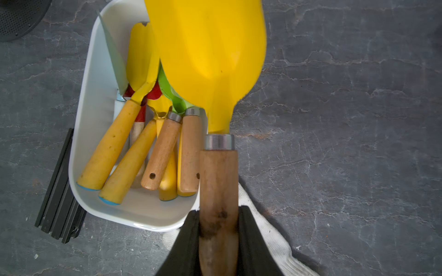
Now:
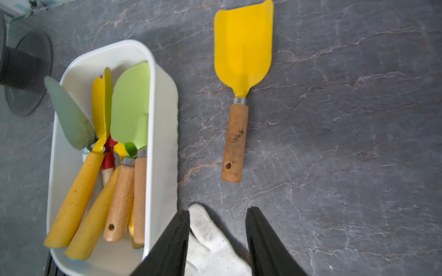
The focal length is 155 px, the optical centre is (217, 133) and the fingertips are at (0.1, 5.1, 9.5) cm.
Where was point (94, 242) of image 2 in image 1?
[127, 189]
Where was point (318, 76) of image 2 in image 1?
[347, 80]
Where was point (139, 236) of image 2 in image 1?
[189, 185]
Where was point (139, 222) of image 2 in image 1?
[189, 173]
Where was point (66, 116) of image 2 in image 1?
[114, 54]
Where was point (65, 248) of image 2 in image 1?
[99, 191]
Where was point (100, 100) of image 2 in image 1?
[139, 49]
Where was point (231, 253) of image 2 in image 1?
[254, 210]
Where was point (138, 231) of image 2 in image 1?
[187, 181]
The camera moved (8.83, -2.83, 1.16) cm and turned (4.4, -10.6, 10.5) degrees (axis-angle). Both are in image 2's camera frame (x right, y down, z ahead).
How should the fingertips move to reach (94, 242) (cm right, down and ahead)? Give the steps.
Same point in image 1: (127, 189)
Lens distortion: small
With the camera's turn undone = (127, 189) rotated by (-4.4, 10.6, -10.5) degrees = (171, 210)
Shift in x = 171 - 94 = 77 px
Pixels from centre = 171 - 217 = -46 px
Depth = (focal length · move right - pixels from centre · move ahead) / shift = (155 · 8.83 - (-46) · 1.16) / 77 = (1368.65 - (-53.36)) / 77 = 1422.01 / 77 = 18.5 cm
Right of the camera ≈ -14.8 cm
Down from the camera ≈ 12.2 cm
Offset = (right, down, depth) - fingertips = (-14.8, 12.2, 18.5) - (0.1, 5.1, 9.5) = (-14.9, 7.1, 9.0) cm
Between the fingers? no
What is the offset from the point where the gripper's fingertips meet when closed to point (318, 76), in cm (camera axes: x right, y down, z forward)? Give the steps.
Same point in image 1: (347, 80)
Lens distortion: small
With the camera's turn undone = (347, 80) rotated by (-4.4, 10.6, -10.5) degrees = (386, 55)
Shift in x = 386 - 318 = 68 px
Pixels from centre = 386 - 217 = 169 px
Depth = (focal length · move right - pixels from centre · move ahead) / shift = (155 · 8.83 - 169 · 1.16) / 68 = (1368.65 - 196.04) / 68 = 1172.61 / 68 = 17.2 cm
Right of the camera ≈ 11.3 cm
Down from the camera ≈ -5.9 cm
Offset = (right, down, depth) - fingertips = (11.3, -5.9, 17.2) - (0.1, 5.1, 9.5) = (11.2, -11.0, 7.7) cm
Between the fingers? no
